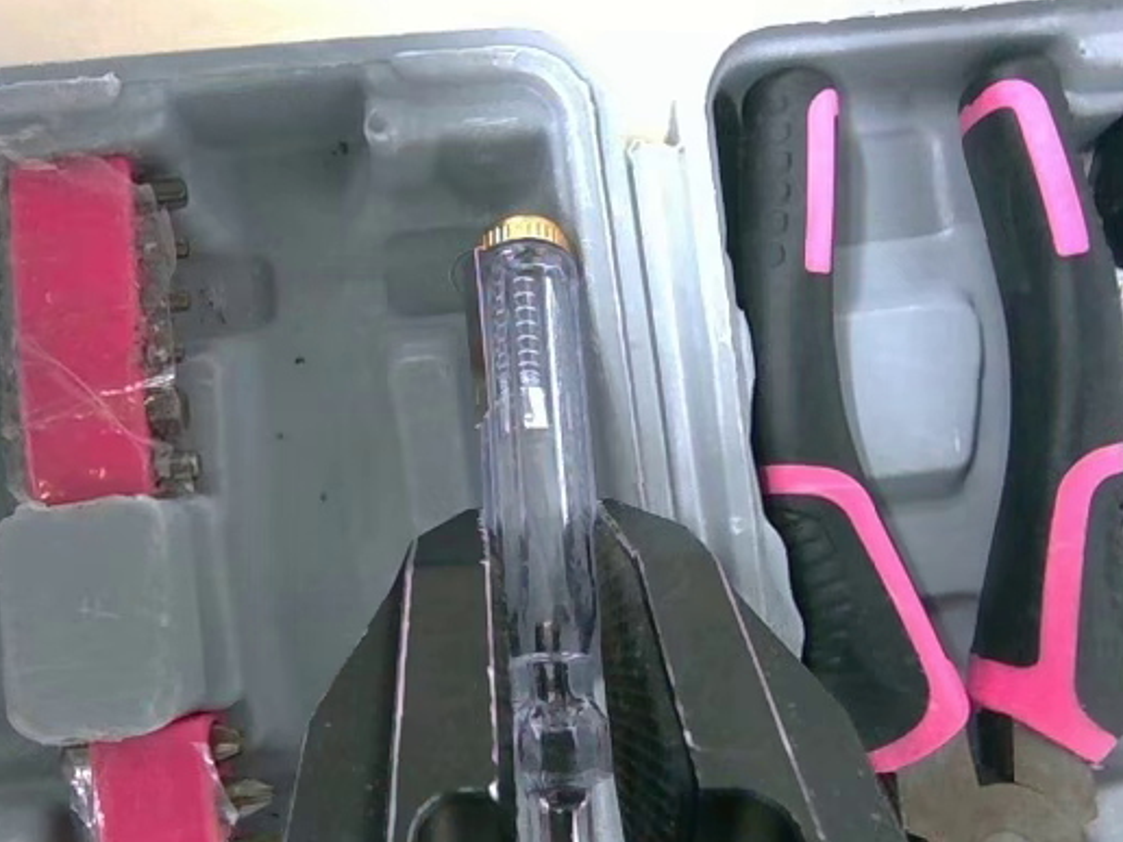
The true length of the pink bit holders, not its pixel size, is 1.8 inches.
